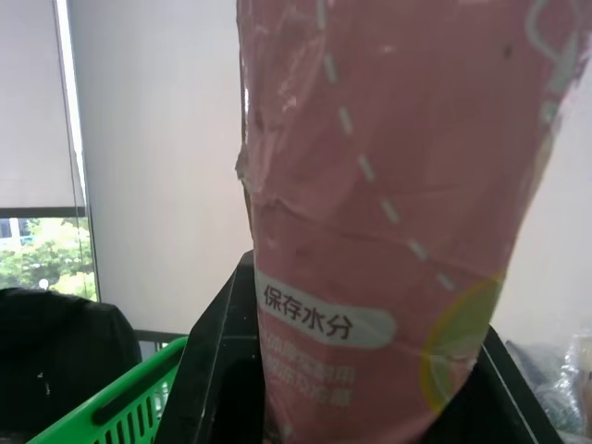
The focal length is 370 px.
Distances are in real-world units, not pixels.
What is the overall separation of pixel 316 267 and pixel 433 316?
23mm

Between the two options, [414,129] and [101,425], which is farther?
[101,425]

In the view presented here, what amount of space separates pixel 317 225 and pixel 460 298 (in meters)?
0.028

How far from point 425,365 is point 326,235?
0.031m

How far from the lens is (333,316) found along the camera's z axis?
6.3 cm

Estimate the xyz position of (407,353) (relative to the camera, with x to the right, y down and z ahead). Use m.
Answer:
(0.020, 0.024, 0.065)

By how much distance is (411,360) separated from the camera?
0.216ft

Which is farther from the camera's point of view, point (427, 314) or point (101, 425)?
point (101, 425)

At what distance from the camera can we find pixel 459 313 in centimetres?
6.4

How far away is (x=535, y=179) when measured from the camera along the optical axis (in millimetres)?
58

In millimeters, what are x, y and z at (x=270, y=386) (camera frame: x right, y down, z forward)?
(-5, 29, 64)

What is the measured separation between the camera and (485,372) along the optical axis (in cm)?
7.0

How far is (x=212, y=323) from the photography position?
70mm

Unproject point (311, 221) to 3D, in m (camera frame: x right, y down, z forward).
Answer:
(0.003, 0.000, 0.061)

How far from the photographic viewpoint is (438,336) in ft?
0.214

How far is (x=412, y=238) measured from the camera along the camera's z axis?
0.193 feet

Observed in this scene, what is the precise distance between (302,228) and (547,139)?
0.041 m

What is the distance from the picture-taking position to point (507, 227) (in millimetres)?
60

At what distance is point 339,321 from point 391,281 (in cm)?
1.1

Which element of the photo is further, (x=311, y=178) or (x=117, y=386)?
(x=117, y=386)

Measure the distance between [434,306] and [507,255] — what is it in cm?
1.6
